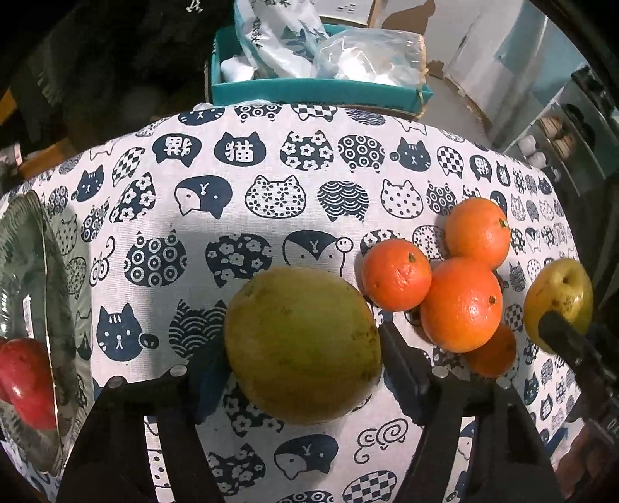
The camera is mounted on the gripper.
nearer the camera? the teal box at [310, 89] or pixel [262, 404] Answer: Pixel [262, 404]
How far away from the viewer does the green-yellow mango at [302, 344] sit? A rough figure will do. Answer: About 7 cm
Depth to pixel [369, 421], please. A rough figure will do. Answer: About 13 cm
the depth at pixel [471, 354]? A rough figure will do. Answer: About 14 cm
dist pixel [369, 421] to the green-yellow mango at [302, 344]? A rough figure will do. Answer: About 11 cm
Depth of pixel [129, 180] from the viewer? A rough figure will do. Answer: About 13 cm
